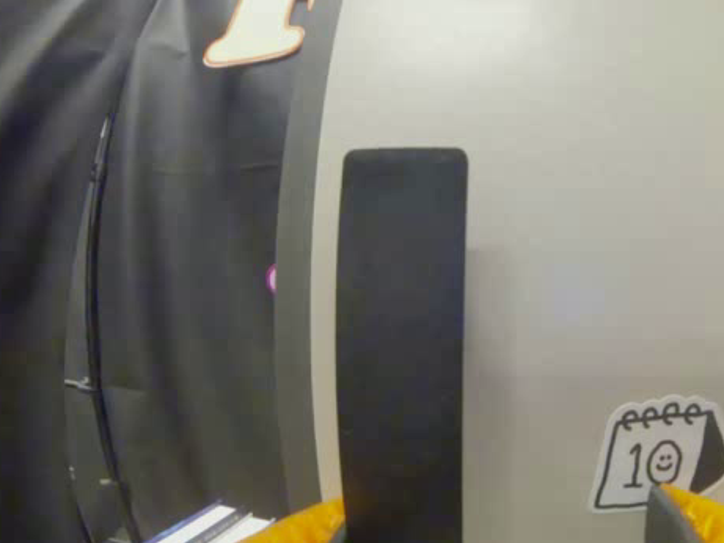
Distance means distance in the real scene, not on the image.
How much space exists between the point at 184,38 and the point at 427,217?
92.5cm

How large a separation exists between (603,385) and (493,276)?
4.7 cm

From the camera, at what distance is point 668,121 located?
0.13m

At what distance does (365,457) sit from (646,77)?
0.15 metres

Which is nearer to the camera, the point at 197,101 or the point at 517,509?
the point at 517,509

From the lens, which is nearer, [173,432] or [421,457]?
[421,457]

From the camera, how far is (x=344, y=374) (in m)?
0.11

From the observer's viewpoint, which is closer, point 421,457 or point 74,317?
point 421,457

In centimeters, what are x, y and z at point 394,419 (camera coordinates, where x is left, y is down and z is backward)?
(-0.6, 3.7, -10.9)

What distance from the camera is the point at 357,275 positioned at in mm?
112

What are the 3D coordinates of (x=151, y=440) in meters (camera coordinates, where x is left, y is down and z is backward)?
(0.362, 0.297, -0.753)

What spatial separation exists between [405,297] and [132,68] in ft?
3.05

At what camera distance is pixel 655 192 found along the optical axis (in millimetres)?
128

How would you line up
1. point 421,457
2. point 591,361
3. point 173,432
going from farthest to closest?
point 173,432 → point 591,361 → point 421,457

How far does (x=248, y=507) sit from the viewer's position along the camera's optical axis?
0.71 meters

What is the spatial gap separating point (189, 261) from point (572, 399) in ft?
2.35

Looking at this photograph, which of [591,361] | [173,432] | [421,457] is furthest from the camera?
[173,432]

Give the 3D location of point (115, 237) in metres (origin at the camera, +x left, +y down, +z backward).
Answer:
(0.410, -0.065, -0.775)

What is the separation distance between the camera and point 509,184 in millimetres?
138

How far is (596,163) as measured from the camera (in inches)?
5.23

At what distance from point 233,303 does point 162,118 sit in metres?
0.38

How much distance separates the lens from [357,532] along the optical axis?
111 millimetres

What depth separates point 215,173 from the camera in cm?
76.8
